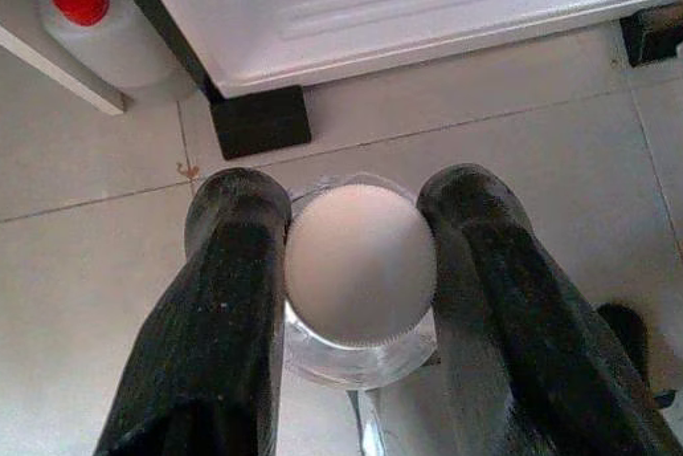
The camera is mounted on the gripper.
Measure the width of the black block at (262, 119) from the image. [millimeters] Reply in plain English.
The black block at (262, 119) is roughly 68 mm across.
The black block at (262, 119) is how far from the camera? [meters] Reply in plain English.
Relative to the camera, the black block at (262, 119) sits at a depth of 0.628 m.
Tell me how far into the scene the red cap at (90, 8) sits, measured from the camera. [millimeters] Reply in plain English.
The camera is separated from the red cap at (90, 8) by 437 mm.
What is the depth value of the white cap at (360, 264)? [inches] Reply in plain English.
Along the camera's viewing axis, the white cap at (360, 264) is 3.5 in out.
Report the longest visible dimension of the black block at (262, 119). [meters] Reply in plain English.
The estimate for the length of the black block at (262, 119) is 0.108 m.
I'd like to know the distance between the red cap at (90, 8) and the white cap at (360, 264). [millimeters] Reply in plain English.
The estimated distance from the white cap at (360, 264) to the red cap at (90, 8) is 425 mm.
